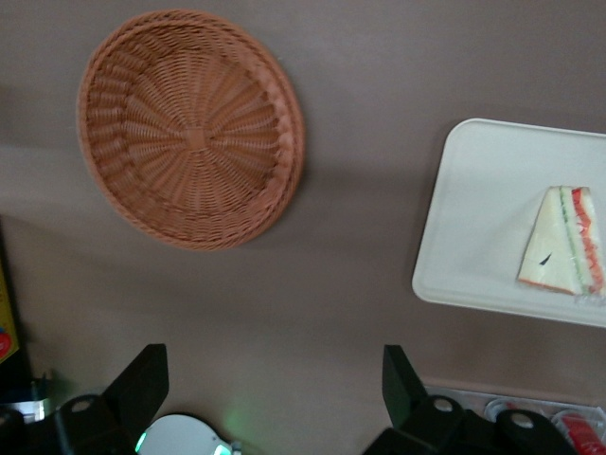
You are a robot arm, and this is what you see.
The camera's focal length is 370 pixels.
Which is farther away in this picture, the spot at pixel 554,36 or the spot at pixel 4,202? spot at pixel 4,202
Depth reading at the spot at pixel 52,101 (inches)? 20.1
Between the spot at pixel 554,36 and the spot at pixel 279,42, what's the distance (inches)? 12.6
Length of the straight line joining the spot at pixel 229,192 and the spot at pixel 4,202 (inches)? 14.6
Is the spot at pixel 391,401 farther from the camera than the spot at pixel 229,192, or is it the other way around? spot at pixel 229,192
what depth is the spot at pixel 371,330 at
(Unit: inches) 23.0
